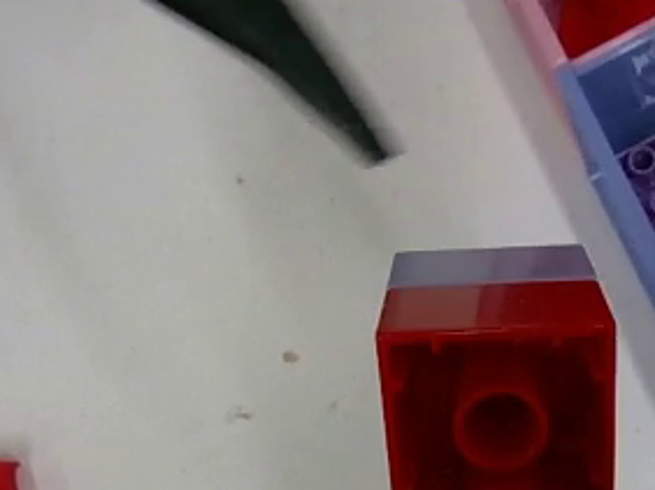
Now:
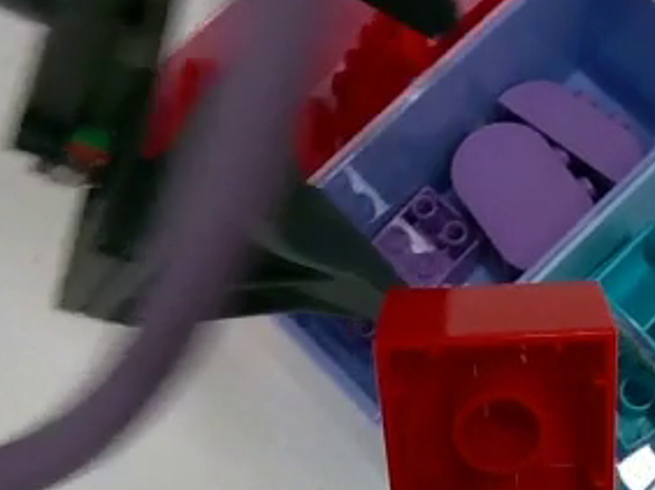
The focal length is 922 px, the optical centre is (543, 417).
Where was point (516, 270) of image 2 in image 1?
out of view
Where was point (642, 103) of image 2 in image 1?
out of view
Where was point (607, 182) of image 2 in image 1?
out of view
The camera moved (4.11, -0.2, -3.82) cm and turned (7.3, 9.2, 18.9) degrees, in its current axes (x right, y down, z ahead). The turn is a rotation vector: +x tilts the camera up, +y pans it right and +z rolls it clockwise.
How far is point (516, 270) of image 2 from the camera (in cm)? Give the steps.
Match in image 1: out of view, so can't triangulate
Estimated depth ≈ 32.9 cm
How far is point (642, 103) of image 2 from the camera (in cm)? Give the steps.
Match in image 1: out of view, so can't triangulate
Estimated depth ≈ 36.6 cm
